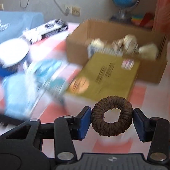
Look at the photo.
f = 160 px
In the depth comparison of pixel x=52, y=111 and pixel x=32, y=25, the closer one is pixel x=52, y=111.
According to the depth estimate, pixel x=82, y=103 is 23 centimetres from the camera.
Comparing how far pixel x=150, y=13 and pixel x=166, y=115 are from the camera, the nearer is pixel x=166, y=115.
